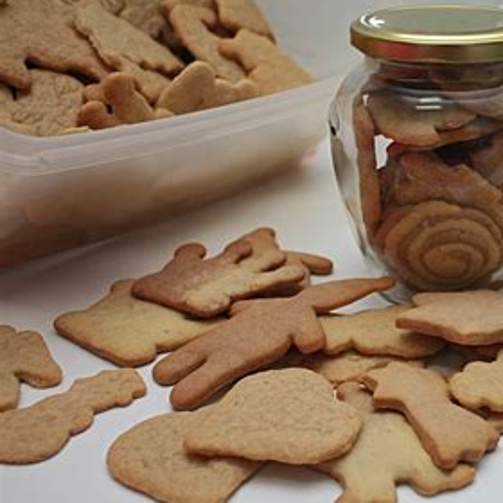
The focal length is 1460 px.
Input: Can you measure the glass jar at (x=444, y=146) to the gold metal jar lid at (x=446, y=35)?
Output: That's roughly 4.6 cm.
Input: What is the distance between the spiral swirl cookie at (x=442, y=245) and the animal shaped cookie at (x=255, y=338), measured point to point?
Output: About 9.1 cm, straight-line.
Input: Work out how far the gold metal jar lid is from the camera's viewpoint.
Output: About 58.9 cm.
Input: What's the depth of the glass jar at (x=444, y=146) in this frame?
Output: Its depth is about 60.3 cm.
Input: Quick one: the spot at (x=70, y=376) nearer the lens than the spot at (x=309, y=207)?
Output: Yes.
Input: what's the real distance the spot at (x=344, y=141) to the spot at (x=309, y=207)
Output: It comes to 11.0 cm.
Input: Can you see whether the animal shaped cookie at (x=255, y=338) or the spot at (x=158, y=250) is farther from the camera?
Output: The spot at (x=158, y=250), by depth.
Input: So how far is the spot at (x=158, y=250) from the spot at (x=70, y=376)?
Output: Best guess: 11.5 cm.
